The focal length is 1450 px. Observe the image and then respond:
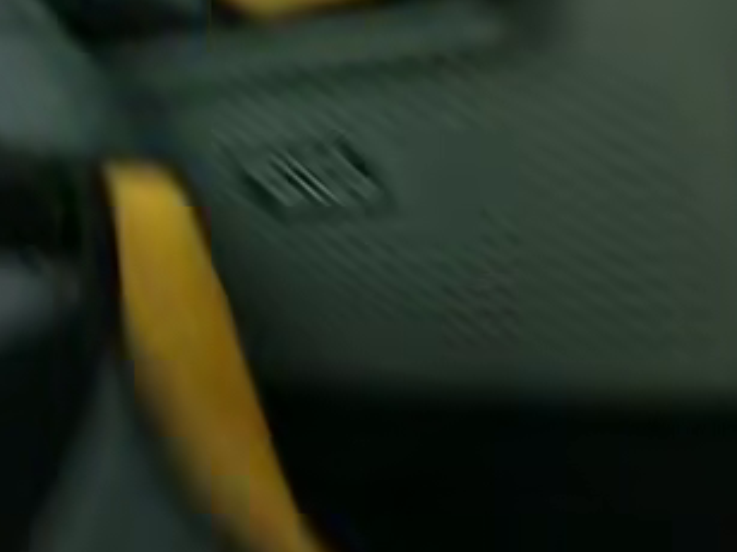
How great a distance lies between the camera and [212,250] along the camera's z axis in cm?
55.2

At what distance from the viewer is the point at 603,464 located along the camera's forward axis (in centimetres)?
48.6

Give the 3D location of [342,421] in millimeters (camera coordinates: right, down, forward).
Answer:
(-10, 55, 559)

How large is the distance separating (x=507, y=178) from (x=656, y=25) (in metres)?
0.07

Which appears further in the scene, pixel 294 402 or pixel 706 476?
pixel 294 402

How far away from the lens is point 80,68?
529mm

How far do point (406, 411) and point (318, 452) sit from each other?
0.04 m

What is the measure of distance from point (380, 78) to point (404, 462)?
14.3cm

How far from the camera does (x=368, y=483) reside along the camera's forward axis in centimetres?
51.7

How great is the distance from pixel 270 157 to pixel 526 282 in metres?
0.10

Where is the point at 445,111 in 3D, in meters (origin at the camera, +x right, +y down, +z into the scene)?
(0.024, -0.051, 0.455)

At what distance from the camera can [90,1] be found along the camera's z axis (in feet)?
1.75

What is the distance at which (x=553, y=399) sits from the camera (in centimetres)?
50.9

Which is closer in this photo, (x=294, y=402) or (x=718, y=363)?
(x=718, y=363)

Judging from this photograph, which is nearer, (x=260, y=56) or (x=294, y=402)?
(x=260, y=56)

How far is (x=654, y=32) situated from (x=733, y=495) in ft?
0.47

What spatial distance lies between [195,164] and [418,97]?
10.9cm

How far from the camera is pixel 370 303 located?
0.52 meters

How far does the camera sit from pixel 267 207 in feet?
1.71

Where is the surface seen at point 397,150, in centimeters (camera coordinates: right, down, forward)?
(0.9, -4.1, 47.3)

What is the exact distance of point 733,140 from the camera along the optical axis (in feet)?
1.38
